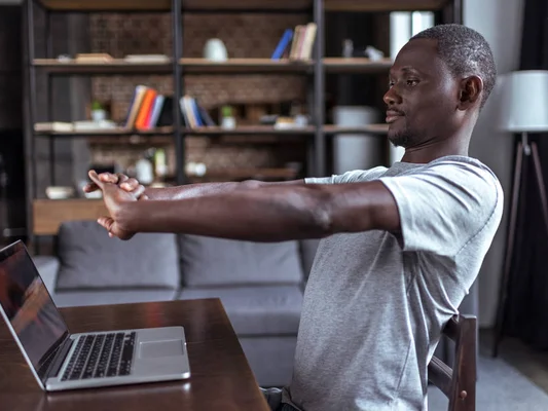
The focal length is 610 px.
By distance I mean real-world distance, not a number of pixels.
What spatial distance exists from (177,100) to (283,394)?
292 cm

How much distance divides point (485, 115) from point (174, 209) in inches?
139

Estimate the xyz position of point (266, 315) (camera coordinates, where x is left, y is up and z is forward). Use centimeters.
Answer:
(3, -50, 276)

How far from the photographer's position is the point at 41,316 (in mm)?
1006

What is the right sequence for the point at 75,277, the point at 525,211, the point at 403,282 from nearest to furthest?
the point at 403,282 < the point at 75,277 < the point at 525,211

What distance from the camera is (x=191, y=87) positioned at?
8347 millimetres

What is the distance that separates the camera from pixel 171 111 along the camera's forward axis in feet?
12.9

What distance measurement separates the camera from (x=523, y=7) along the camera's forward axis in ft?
12.3

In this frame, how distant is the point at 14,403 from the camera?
0.83 m

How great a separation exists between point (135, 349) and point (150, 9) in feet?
11.4

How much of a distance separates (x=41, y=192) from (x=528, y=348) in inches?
182

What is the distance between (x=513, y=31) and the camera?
3.84 m

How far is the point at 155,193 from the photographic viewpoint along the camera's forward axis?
3.69ft

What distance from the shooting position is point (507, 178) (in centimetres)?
388

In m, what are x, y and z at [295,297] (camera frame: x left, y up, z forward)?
(-0.10, -0.43, 2.89)

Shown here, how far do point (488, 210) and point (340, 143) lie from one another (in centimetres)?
531

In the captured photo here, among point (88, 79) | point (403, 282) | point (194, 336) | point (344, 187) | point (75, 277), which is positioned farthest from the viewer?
point (88, 79)

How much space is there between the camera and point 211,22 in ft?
27.5

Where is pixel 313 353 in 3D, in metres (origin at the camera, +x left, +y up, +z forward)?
(-0.06, -0.24, 0.99)

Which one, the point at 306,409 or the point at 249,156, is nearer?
the point at 306,409

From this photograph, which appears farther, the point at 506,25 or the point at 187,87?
the point at 187,87

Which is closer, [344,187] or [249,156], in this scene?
[344,187]

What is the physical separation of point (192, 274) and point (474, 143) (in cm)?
196
